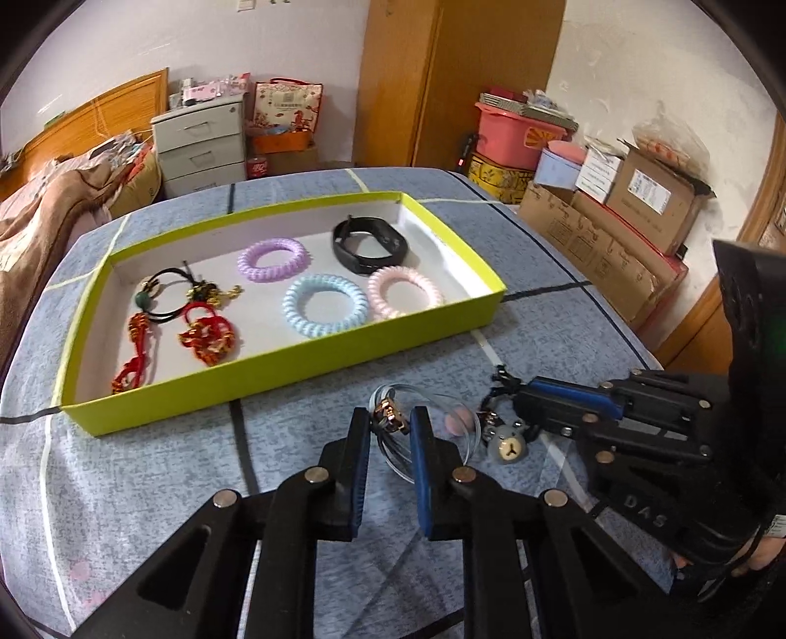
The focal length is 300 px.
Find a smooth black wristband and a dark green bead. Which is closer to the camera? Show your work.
Smooth black wristband: pixel (391, 240), depth: about 23.0 cm
Dark green bead: pixel (143, 300), depth: about 16.5 cm
Compare the depths: 16.5 < 23.0
Answer: dark green bead
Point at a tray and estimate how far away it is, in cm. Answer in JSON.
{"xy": [271, 356], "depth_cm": 12.8}
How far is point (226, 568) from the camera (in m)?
0.045
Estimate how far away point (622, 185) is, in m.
0.579
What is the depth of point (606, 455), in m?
0.088
